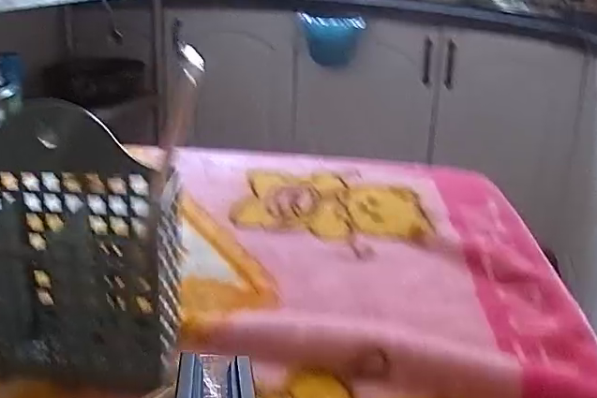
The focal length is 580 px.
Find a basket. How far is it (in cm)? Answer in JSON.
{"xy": [59, 277], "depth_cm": 31.2}
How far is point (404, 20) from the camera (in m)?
1.419
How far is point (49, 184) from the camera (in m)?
0.367
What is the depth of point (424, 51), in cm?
142.9
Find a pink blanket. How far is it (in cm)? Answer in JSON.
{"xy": [403, 281], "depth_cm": 46.4}
